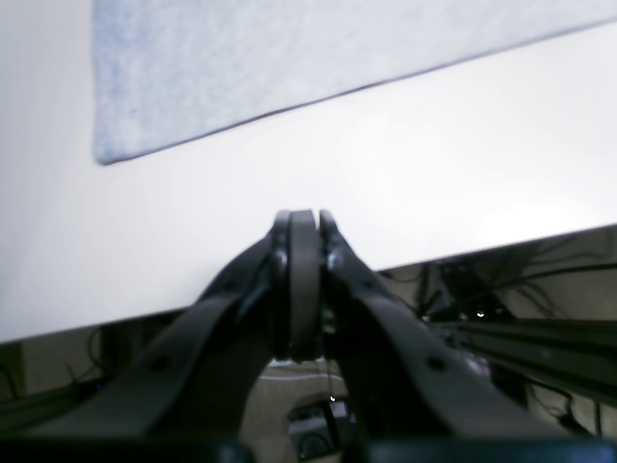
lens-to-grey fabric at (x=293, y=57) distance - 188 mm
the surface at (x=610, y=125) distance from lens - 148 mm
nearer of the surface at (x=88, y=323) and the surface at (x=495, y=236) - the surface at (x=495, y=236)
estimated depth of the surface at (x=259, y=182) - 182 mm
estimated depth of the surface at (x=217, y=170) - 188 mm
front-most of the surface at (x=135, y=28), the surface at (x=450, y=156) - the surface at (x=450, y=156)
